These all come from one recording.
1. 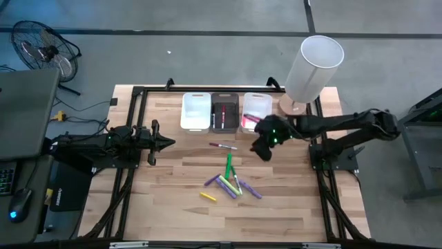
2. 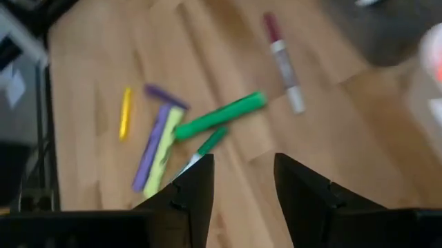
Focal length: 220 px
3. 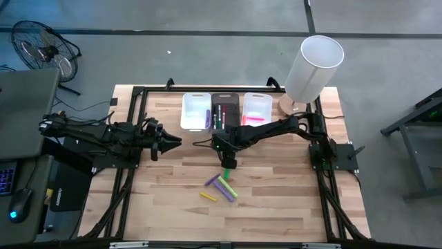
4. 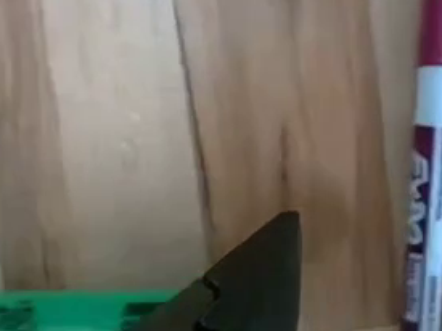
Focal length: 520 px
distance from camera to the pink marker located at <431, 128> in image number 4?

10.8 cm.

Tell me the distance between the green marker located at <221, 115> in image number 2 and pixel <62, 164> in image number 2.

32.2 cm.

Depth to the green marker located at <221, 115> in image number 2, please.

26.7 cm.

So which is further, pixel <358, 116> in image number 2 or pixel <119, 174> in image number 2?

Pixel <119, 174> in image number 2.

